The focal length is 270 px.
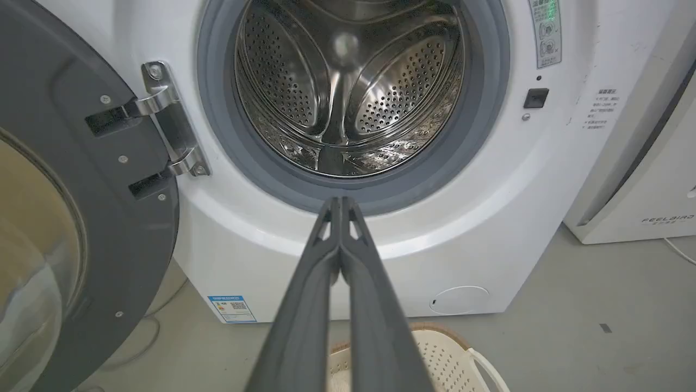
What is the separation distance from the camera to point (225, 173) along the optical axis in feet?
1.176

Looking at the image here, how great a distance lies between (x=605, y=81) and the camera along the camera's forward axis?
26.3cm

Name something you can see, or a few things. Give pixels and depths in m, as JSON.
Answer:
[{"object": "grey door seal", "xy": [384, 191], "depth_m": 0.403}]

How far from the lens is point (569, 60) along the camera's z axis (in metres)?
0.267

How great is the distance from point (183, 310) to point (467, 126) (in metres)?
0.728

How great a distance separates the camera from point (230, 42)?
10.45 inches

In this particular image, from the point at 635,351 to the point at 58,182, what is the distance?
3.126ft

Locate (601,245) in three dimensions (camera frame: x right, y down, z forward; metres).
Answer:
(0.702, 0.154, 0.702)

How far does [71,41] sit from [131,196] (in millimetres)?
146

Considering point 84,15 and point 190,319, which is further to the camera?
point 190,319

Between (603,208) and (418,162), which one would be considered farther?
(603,208)

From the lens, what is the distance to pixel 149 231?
0.985 ft

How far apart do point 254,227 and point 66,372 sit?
0.269 m

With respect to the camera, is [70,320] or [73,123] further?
[70,320]

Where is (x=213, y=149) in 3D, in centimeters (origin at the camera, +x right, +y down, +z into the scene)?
(-16.6, -4.9, 33.7)

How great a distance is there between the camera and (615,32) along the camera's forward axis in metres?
0.236

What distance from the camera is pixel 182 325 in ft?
1.996

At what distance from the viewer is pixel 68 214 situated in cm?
24.0
